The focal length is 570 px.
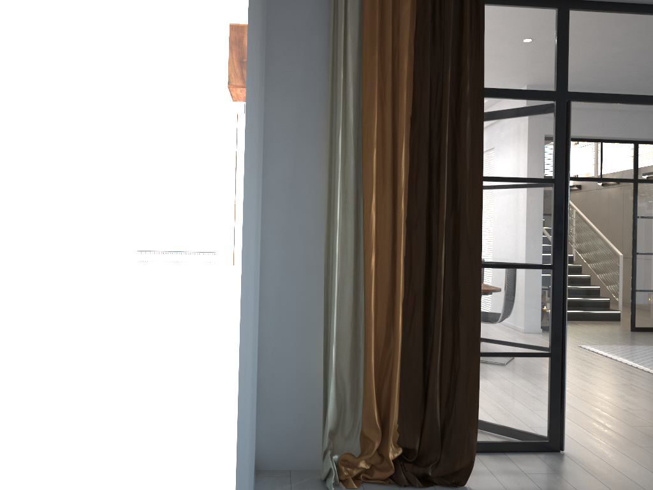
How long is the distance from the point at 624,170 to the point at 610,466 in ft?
19.4

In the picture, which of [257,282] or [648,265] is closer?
[257,282]

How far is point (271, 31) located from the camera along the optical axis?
119 inches

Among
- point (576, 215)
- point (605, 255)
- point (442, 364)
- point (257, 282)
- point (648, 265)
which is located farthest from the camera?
point (576, 215)

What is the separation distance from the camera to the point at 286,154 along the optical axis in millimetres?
3027

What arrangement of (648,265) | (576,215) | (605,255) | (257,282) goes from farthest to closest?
1. (576,215)
2. (605,255)
3. (648,265)
4. (257,282)

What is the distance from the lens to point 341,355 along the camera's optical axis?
9.73 feet

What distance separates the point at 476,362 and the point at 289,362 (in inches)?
38.3

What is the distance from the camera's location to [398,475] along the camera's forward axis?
2.86 meters

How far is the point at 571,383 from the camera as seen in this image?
4.99 m

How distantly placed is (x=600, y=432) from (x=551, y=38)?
2.54 meters

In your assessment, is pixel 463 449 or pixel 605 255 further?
pixel 605 255

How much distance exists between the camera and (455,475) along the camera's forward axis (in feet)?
9.52

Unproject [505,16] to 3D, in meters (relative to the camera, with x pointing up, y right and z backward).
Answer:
(1.27, 1.06, -3.36)

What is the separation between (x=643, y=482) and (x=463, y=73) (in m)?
2.35

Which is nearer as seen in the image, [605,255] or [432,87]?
[432,87]

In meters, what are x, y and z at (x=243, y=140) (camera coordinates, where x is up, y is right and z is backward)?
(0.85, -0.79, -5.36)

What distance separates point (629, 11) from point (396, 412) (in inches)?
108

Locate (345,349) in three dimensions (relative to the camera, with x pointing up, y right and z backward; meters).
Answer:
(-0.62, 0.10, -2.96)

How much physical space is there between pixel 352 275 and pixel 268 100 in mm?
1038

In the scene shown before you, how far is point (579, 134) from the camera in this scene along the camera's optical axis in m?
7.75

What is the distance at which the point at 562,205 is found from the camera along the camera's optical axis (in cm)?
337

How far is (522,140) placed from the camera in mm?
3366
